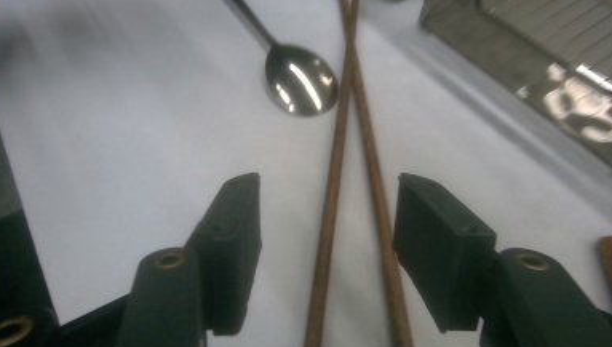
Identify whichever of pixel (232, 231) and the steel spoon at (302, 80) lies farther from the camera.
the steel spoon at (302, 80)
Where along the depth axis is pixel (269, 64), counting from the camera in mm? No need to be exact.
about 200 mm
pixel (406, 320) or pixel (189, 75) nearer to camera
pixel (406, 320)
